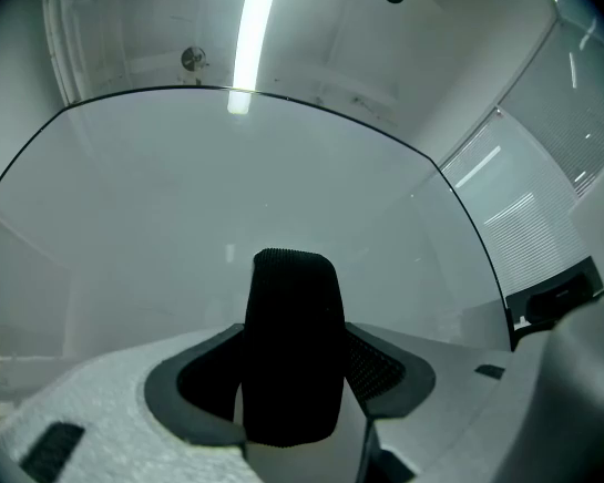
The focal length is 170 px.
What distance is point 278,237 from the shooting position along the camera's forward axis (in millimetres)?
135

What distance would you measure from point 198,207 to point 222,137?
11.3 centimetres

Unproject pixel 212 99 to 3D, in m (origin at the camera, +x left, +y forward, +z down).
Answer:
(0.157, 0.222, -0.256)

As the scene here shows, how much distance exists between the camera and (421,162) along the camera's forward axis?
1.394 ft

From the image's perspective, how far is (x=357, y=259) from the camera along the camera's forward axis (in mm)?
152

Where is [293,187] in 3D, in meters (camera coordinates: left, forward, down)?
(0.009, 0.169, -0.056)

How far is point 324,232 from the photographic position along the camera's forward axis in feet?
0.51

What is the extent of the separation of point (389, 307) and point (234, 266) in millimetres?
139

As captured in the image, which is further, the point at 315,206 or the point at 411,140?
the point at 411,140

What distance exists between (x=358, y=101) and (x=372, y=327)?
9.191 feet

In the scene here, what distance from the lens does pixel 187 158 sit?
5.59 inches

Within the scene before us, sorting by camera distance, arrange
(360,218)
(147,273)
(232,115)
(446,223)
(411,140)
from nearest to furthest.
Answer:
(147,273) → (360,218) → (232,115) → (446,223) → (411,140)

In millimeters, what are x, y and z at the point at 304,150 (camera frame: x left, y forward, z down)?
(-4, 213, -126)

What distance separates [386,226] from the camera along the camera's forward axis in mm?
193

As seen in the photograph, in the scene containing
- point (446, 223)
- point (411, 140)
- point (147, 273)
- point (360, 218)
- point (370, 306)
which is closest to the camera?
point (147, 273)

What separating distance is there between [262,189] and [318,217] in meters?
0.06

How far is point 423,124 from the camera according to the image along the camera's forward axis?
154.6 centimetres

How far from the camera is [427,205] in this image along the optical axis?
278 mm

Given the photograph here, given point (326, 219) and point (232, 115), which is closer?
point (326, 219)

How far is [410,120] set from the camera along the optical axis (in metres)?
1.70

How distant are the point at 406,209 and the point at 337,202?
0.13m

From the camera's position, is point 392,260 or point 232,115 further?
point 232,115

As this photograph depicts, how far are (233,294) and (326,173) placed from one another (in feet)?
0.57
